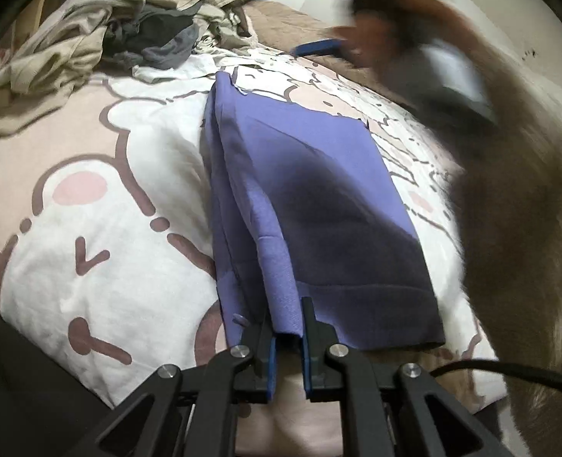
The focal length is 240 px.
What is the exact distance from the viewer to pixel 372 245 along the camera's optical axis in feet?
0.609

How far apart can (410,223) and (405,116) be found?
0.879m

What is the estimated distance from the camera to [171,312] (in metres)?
0.112

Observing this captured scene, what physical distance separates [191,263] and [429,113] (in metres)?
0.159

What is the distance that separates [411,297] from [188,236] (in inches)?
6.91

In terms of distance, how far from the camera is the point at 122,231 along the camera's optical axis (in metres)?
0.126

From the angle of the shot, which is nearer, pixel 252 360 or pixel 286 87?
pixel 252 360

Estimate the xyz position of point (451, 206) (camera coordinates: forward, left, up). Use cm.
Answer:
(41.8, -37.1, 5.6)

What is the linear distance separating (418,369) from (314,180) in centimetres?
18.7

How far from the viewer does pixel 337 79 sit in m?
0.816

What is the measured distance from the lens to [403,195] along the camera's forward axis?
1.073ft

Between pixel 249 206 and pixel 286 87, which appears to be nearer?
pixel 249 206

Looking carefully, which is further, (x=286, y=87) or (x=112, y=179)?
(x=286, y=87)

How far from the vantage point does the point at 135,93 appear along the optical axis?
25.0 cm

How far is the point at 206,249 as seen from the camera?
0.147m

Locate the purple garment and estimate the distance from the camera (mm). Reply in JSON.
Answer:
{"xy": [313, 213], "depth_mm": 191}

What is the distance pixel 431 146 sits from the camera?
71.7cm

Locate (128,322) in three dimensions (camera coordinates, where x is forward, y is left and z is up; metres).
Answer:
(0.097, 0.080, -0.047)
